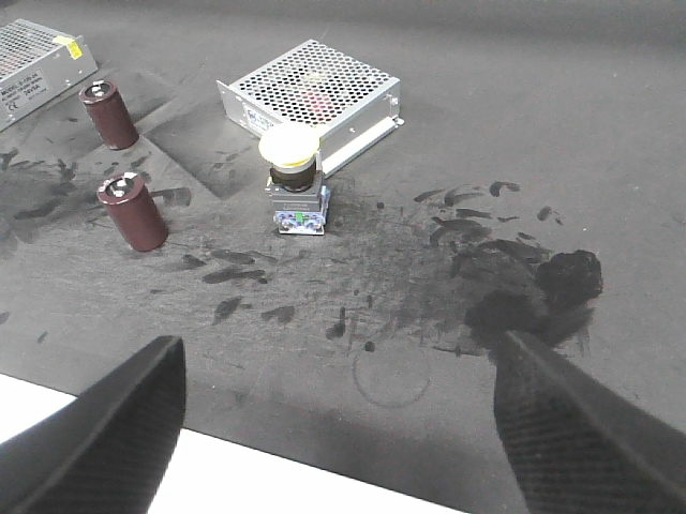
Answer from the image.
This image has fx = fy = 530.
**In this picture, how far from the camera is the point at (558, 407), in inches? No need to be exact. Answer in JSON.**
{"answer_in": 3}

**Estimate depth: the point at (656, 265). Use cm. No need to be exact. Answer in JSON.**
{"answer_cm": 34}

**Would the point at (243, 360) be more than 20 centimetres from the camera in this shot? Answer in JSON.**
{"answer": true}

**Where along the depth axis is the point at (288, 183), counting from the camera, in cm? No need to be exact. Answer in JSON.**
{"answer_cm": 35}

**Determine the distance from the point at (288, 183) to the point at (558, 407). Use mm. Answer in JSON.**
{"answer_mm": 278}

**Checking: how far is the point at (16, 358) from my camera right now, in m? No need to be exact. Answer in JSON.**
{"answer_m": 0.33}

